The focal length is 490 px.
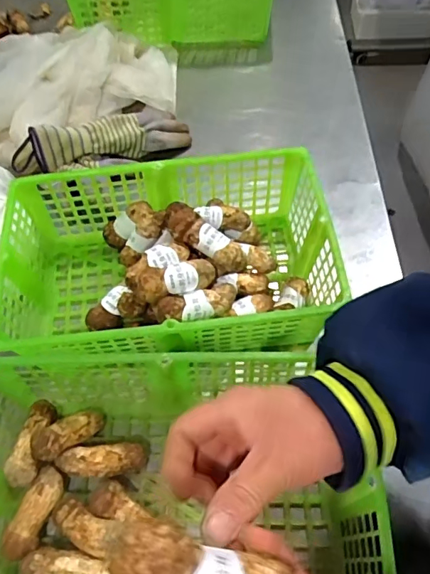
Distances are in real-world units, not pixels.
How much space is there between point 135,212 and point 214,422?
13.50 inches

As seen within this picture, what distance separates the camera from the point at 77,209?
0.58m

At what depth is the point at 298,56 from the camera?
806mm

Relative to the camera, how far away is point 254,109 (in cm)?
75.6

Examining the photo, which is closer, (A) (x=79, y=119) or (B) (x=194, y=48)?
(A) (x=79, y=119)

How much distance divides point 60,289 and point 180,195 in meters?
0.19

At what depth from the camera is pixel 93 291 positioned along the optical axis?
23.02 inches

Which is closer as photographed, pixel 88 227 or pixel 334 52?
pixel 88 227

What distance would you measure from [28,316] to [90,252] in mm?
127

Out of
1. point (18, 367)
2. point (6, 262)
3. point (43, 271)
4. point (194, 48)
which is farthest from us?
point (194, 48)

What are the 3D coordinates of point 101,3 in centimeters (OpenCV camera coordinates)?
(-17.1, -42.7, 74.2)

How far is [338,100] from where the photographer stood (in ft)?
2.40

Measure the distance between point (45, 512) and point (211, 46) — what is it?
0.73 meters

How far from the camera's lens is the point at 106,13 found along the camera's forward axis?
30.03 inches

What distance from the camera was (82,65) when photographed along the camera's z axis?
0.70 m

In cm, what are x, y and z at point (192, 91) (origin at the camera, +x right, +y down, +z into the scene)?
(-3.5, -30.3, 76.5)

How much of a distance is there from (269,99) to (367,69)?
1.16 metres

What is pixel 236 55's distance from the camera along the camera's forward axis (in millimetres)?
807

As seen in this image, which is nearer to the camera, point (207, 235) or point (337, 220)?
point (207, 235)

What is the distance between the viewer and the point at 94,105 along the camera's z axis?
69.1cm

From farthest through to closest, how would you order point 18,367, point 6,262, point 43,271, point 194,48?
point 194,48, point 43,271, point 6,262, point 18,367

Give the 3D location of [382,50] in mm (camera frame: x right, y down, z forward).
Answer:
(562, -798, 1701)

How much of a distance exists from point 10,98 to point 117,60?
0.17 metres
